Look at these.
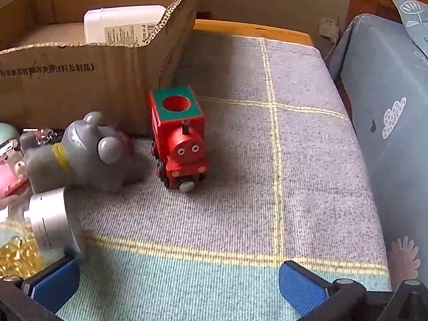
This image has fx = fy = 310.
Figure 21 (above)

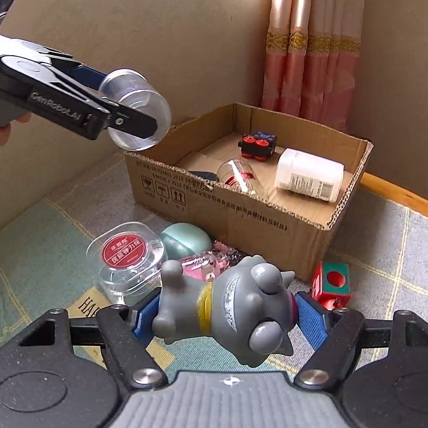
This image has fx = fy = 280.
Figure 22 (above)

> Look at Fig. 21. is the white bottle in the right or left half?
left
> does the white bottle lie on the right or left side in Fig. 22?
right
